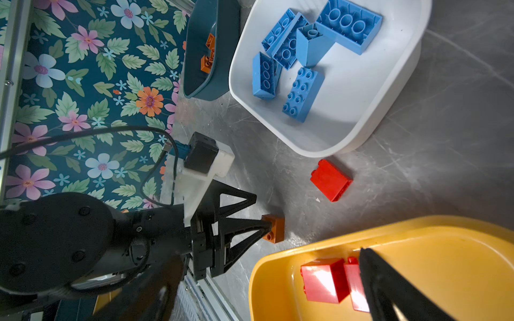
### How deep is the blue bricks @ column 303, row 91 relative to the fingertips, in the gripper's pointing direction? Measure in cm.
19cm

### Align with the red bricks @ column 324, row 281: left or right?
Right

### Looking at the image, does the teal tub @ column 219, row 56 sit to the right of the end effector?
No

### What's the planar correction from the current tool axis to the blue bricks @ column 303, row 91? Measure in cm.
Right 5cm, up 5cm

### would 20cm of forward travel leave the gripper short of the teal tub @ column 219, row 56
Yes

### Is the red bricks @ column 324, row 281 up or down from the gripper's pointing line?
Down

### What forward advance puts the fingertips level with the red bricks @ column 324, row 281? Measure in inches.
2in

